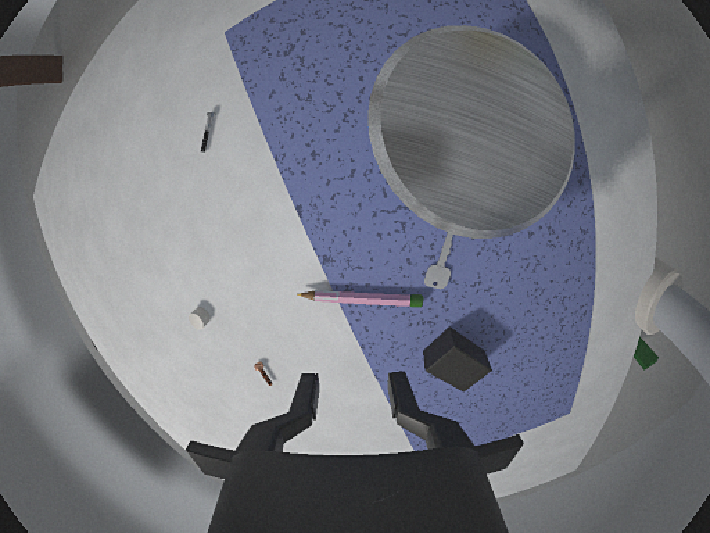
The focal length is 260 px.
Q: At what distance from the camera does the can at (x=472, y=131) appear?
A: 65 mm
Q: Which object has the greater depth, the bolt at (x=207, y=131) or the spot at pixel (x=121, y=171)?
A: the spot at pixel (x=121, y=171)
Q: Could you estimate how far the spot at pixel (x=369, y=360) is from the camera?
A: 245 mm
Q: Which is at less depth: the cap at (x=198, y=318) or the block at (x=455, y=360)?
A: the block
